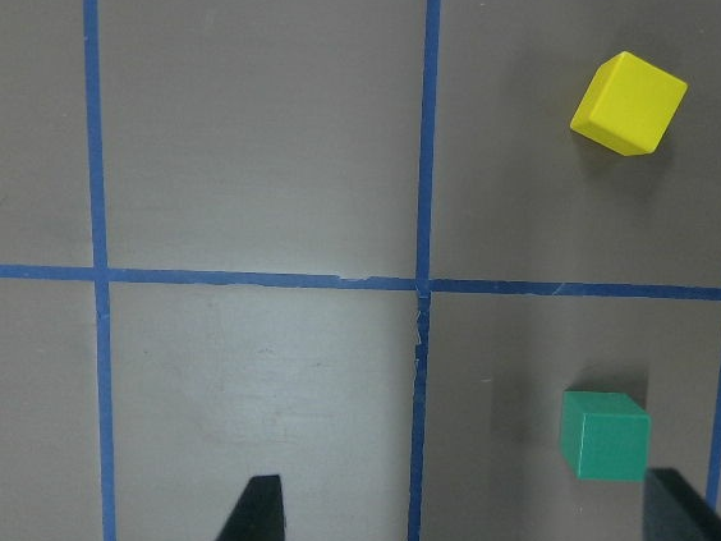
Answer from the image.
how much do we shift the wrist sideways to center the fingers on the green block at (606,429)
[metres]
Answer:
0.122 metres right
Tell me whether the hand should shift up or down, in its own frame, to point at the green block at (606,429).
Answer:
Down
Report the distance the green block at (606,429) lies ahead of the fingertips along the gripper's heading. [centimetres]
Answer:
Around 25.1 centimetres
